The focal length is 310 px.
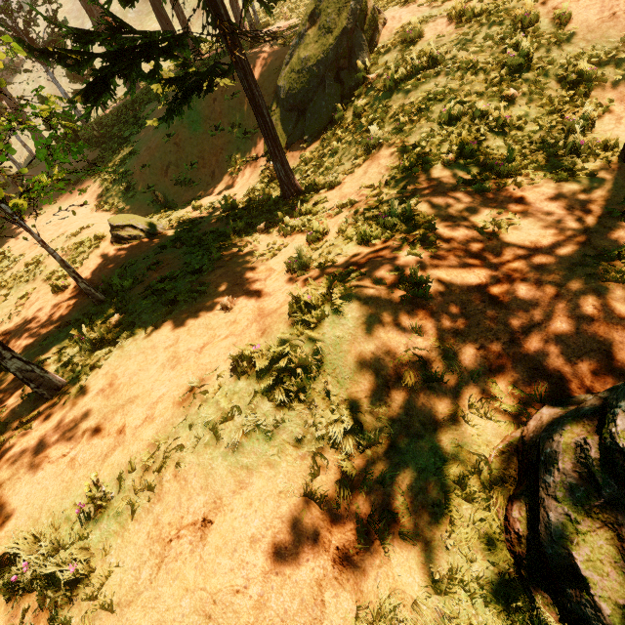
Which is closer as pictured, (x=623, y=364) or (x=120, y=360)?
(x=623, y=364)

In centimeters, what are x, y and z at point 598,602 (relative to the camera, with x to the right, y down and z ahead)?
(191, 194, 209)

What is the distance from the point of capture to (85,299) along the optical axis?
9.26 m

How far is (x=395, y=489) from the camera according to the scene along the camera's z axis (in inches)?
130

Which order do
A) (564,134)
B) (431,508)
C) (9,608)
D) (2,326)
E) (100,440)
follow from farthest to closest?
(2,326) > (564,134) > (100,440) > (9,608) > (431,508)

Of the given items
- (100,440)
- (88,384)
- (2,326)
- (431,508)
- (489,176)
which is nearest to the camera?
(431,508)

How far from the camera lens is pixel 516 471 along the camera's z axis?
3131 mm

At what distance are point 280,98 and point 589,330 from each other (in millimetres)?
13641

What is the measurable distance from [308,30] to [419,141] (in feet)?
24.7

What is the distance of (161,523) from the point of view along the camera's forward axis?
348 cm

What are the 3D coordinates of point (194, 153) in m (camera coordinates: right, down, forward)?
(-5.75, -7.76, 15.28)

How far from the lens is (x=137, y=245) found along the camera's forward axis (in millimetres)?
10930

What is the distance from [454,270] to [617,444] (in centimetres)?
333

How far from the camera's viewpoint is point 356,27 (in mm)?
10750

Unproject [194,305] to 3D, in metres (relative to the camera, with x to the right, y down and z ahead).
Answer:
(-2.62, -0.16, 6.95)

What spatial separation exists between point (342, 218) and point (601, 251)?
4993 millimetres

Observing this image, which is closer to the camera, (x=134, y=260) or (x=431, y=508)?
(x=431, y=508)

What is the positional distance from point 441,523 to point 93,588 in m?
3.63

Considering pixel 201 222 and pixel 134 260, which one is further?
pixel 201 222

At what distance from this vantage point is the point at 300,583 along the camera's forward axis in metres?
2.95

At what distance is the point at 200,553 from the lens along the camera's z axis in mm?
3215

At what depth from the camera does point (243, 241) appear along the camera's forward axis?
9008mm

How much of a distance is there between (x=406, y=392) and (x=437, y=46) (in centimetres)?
1141
